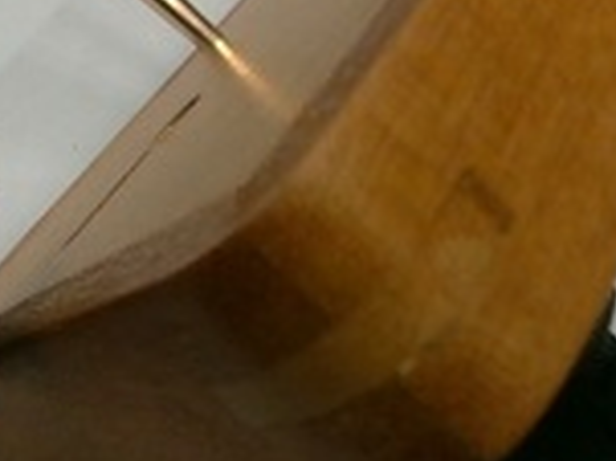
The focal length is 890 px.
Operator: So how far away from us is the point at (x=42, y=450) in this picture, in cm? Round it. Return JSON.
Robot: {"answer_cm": 11}
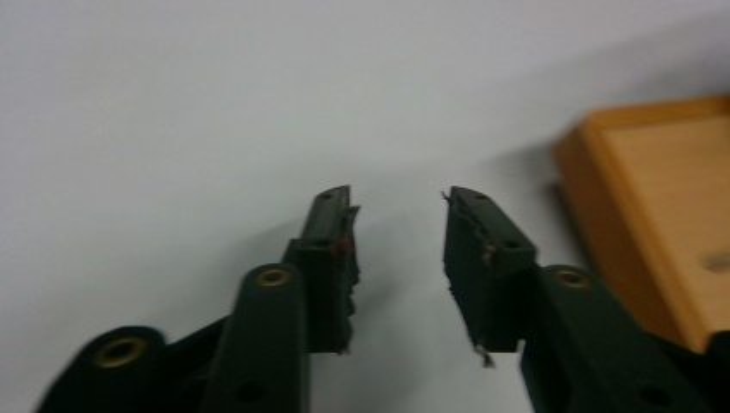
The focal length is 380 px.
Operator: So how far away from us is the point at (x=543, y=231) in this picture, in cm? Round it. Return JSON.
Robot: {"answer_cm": 15}
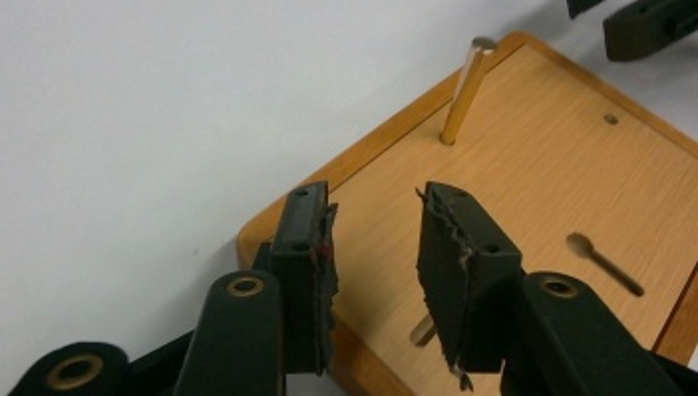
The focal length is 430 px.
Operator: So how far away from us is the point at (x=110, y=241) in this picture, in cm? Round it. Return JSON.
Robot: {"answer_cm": 14}
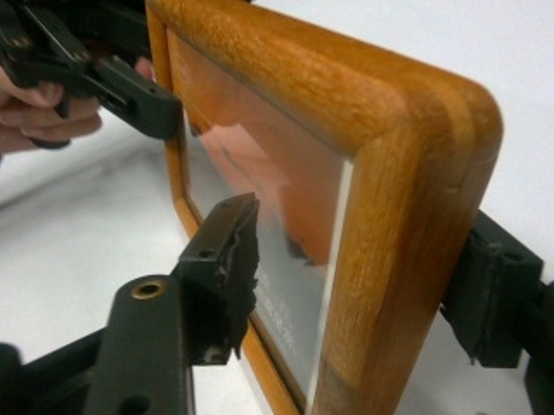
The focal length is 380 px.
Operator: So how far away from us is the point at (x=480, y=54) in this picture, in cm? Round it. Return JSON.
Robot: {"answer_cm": 25}
